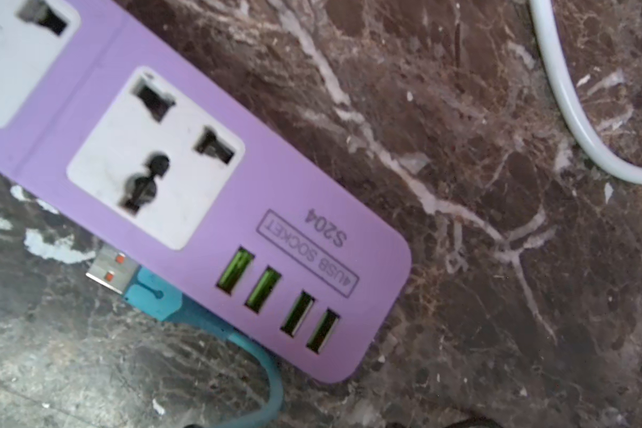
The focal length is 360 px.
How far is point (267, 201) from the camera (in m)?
0.101
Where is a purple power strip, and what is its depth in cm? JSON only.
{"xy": [353, 268], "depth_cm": 10.8}
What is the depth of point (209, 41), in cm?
12.6
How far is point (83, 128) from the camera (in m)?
0.090
